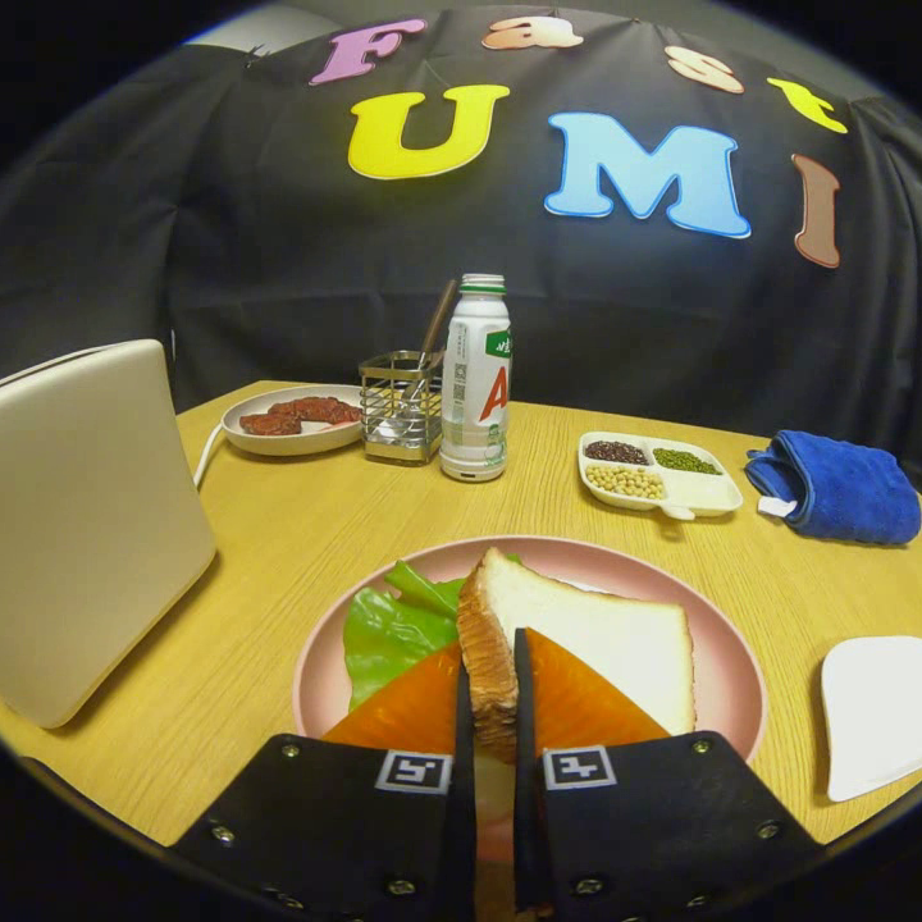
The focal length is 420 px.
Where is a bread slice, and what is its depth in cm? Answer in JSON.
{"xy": [625, 635], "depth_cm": 15.4}
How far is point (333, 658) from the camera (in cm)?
16.9
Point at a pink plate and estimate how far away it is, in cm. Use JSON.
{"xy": [727, 687], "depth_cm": 15.5}
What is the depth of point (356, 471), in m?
0.395
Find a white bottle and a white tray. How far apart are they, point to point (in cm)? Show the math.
White bottle: at (478, 334), depth ≈ 32.5 cm
White tray: at (699, 494), depth ≈ 35.8 cm
Offset across the image ≈ 25.4 cm
Depth offset = 35.8 - 32.5 = 3.3 cm
Straight-line distance = √(offset across the image² + depth offset²) = √(25.4² + 3.3²) = 25.6 cm
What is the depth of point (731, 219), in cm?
53.3
